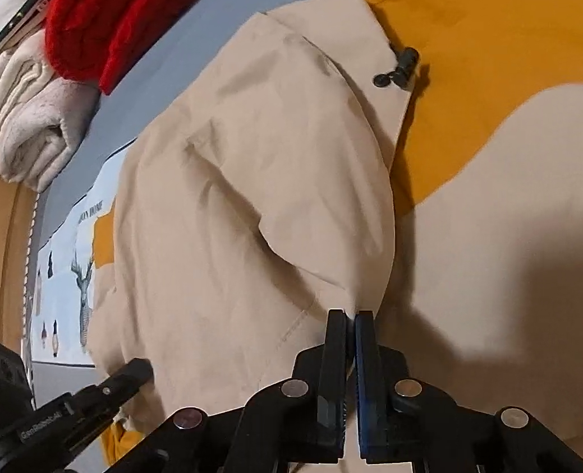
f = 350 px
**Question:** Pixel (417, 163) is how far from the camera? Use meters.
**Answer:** Approximately 0.158 meters

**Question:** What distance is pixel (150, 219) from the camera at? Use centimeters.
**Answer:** Approximately 25.3 centimeters

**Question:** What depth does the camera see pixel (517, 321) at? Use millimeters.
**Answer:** Approximately 117 millimeters

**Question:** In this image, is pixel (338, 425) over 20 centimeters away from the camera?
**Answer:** No

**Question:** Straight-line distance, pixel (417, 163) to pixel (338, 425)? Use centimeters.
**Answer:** Approximately 12.9 centimeters

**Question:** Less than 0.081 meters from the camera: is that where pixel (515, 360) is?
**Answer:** No

